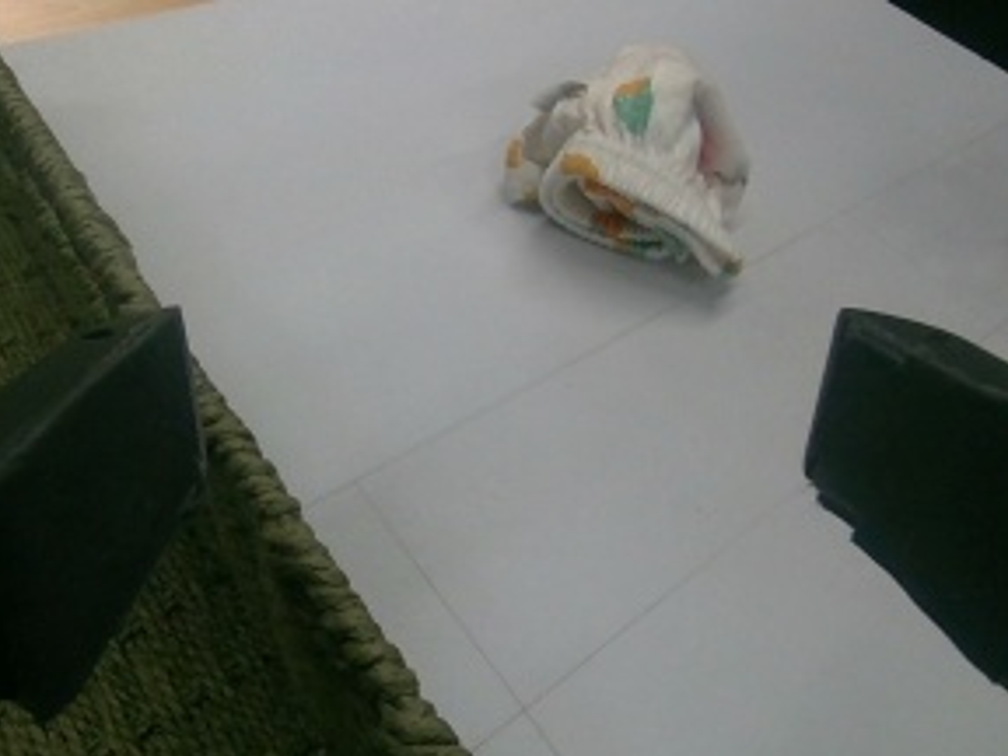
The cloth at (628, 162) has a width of 102 mm.
